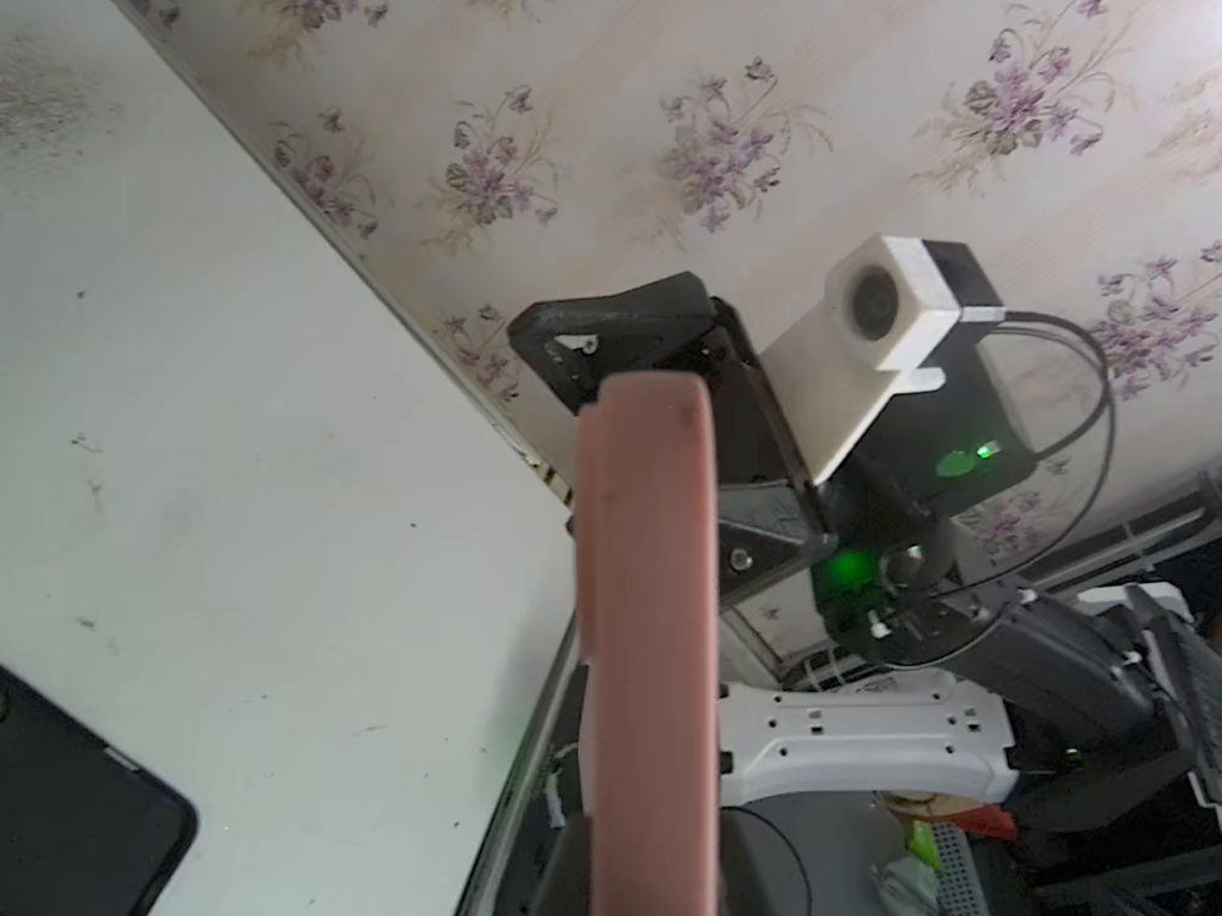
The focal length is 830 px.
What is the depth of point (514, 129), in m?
0.733
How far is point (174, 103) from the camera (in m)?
0.654
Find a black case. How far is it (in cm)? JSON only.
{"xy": [16, 806], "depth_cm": 37.9}
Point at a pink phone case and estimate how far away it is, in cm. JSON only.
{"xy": [644, 439], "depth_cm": 7.3}
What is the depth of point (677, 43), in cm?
67.4
